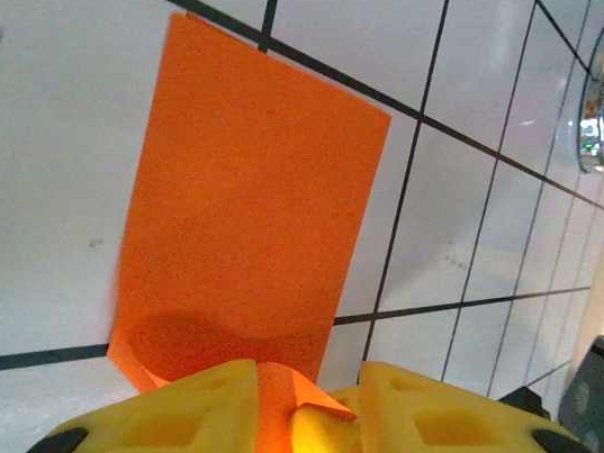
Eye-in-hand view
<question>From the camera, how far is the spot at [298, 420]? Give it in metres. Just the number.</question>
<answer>0.167</answer>
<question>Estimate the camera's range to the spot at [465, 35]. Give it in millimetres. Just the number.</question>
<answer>225</answer>
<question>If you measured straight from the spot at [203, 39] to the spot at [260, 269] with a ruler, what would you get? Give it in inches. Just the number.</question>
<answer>3.1</answer>
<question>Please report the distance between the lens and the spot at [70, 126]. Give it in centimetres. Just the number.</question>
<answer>10.7</answer>
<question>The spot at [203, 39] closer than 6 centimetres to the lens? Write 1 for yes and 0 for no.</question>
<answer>0</answer>
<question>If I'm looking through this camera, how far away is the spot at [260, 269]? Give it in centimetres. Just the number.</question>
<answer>16.2</answer>
